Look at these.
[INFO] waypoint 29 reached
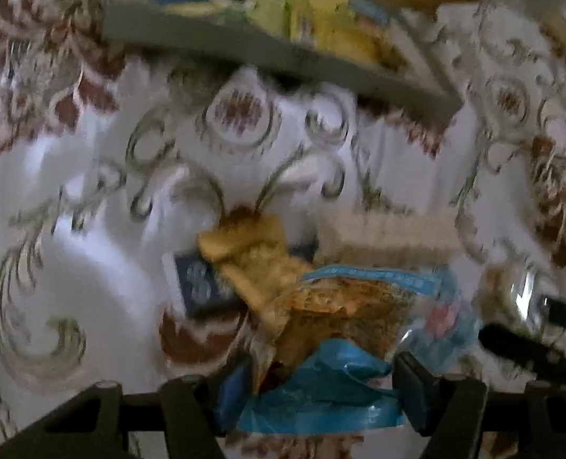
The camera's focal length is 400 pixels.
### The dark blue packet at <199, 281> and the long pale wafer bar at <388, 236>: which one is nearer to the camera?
Looks like the dark blue packet.

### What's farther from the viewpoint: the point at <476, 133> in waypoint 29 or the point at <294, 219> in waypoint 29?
The point at <476, 133> in waypoint 29 is deeper.

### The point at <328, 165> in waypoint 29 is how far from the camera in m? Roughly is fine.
It's 0.29 meters away.

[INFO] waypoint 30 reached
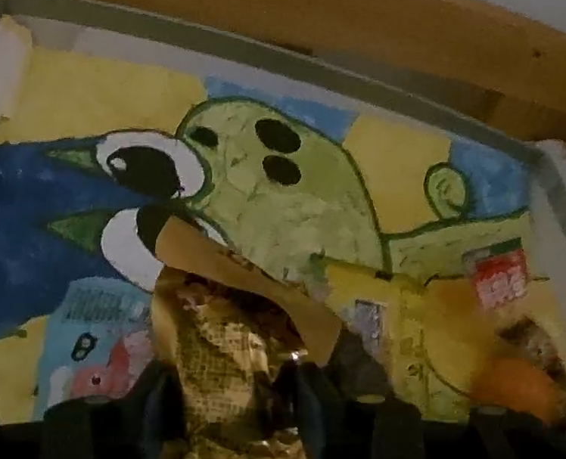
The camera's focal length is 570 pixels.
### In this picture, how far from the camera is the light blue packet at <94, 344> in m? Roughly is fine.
The camera is 0.18 meters from the light blue packet at <94, 344>.

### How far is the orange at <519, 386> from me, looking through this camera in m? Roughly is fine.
Roughly 0.22 meters from the viewpoint.

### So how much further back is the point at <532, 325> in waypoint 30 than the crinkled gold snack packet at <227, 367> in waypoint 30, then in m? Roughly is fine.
Looks like 0.12 meters.

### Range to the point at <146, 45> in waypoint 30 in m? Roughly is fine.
I'd say 0.27 meters.

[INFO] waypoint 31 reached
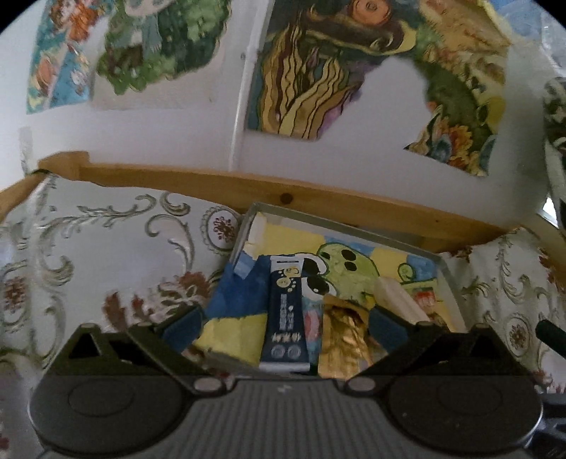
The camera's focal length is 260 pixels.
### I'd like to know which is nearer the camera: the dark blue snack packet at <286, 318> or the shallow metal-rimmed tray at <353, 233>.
The dark blue snack packet sits closer.

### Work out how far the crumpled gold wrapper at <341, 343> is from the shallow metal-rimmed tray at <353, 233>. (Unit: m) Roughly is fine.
I get 0.22 meters.

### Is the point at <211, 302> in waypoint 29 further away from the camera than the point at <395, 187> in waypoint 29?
no

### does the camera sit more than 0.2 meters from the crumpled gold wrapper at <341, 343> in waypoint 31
yes

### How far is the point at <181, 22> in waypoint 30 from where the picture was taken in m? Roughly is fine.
Maybe 0.27 meters.

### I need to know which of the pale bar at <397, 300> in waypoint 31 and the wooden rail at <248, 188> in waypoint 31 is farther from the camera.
The wooden rail is the more distant one.

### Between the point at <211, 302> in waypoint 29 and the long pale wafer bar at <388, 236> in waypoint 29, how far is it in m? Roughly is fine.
About 0.14 meters, straight-line.

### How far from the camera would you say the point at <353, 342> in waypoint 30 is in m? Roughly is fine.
About 0.21 meters.

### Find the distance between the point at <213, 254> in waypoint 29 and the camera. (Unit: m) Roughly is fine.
0.25 meters.

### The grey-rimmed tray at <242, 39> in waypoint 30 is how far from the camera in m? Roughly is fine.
Approximately 0.28 meters.

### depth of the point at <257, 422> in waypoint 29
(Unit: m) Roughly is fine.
Somewhere near 0.13 meters.

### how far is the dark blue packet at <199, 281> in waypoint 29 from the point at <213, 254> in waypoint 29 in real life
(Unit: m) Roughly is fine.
Looks like 0.02 meters.

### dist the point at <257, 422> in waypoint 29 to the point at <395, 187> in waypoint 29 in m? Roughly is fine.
Around 0.27 meters, point to point.

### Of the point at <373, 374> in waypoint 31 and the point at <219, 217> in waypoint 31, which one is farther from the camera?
Farther: the point at <219, 217> in waypoint 31

